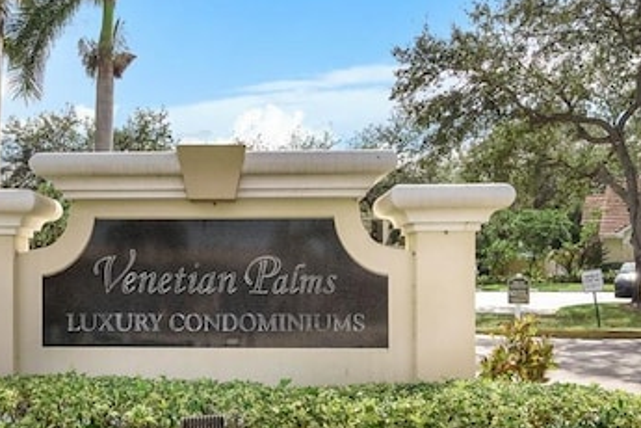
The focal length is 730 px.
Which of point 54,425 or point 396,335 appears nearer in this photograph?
point 54,425

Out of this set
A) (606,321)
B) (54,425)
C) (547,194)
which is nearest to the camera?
(54,425)

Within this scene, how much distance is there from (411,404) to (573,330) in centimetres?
1373

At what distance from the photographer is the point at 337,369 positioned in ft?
18.9

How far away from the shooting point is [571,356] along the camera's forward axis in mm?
13833

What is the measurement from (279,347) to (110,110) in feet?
49.4

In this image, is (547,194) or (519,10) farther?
(547,194)

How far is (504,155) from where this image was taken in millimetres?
21529

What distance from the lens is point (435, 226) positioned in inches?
225

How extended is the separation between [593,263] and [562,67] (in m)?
25.2

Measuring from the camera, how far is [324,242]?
5751mm

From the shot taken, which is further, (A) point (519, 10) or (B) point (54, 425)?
(A) point (519, 10)

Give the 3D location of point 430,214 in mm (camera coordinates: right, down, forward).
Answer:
(805, 8, 5702)

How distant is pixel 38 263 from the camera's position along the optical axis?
559cm

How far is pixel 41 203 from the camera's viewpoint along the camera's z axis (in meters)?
5.61

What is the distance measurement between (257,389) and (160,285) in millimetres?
1466

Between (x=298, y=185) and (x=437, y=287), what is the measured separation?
4.29 feet

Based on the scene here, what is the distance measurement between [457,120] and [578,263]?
2539 centimetres

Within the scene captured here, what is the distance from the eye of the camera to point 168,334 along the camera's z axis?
564 cm

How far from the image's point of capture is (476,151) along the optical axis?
21.7 m

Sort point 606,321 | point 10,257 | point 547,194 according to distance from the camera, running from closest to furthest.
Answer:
point 10,257
point 606,321
point 547,194

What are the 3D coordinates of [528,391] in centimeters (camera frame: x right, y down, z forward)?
(123, 106, 463)

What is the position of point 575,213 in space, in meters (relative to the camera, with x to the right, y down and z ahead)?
(16.28, -0.05, 50.66)
